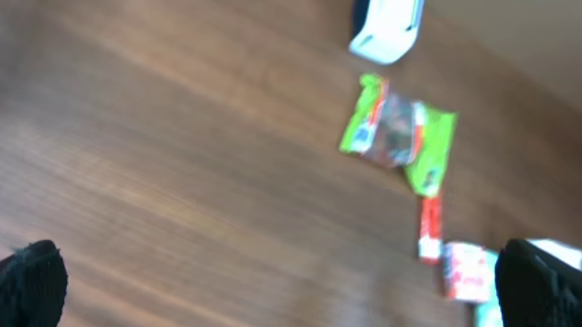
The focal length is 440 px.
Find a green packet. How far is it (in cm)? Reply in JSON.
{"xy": [398, 133], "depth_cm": 60.5}
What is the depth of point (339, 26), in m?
0.681
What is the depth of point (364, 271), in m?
0.539
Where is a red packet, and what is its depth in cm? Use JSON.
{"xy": [432, 203], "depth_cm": 63.4}
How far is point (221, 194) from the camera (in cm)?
48.9
